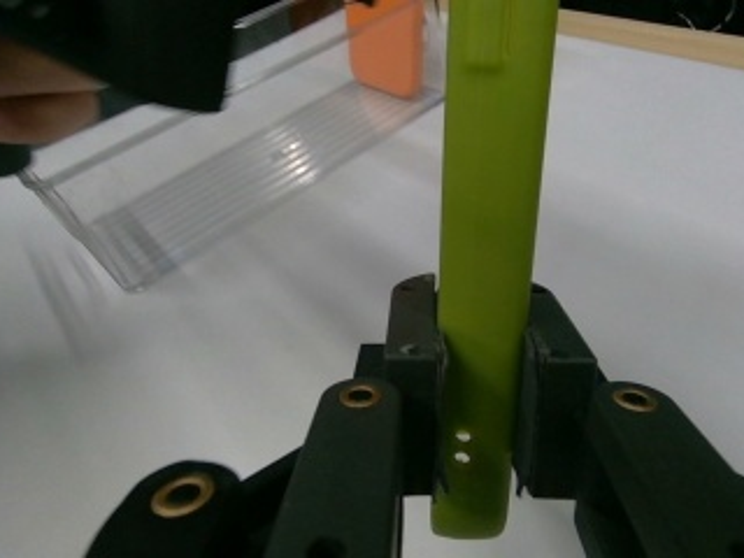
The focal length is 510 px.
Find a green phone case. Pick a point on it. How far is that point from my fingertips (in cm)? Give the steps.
Where the fingertips would meet: pixel (458, 308), depth: about 11.2 cm
Green phone case: pixel (503, 29), depth: about 6.8 cm
Ahead = object depth - fingertip depth = 6.8 - 11.2 = -4.4 cm
Right of the fingertips: about 0.3 cm
Down from the fingertips: about -4.0 cm
Straight-line distance = sqrt(ahead^2 + right^2 + down^2) = sqrt((-4.4)^2 + 0.3^2 + (-4.0)^2) = 6.0 cm
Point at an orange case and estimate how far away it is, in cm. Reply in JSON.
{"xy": [382, 26], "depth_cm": 34.3}
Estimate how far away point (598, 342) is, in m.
0.202
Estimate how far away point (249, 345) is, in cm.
23.4
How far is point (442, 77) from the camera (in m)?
0.368
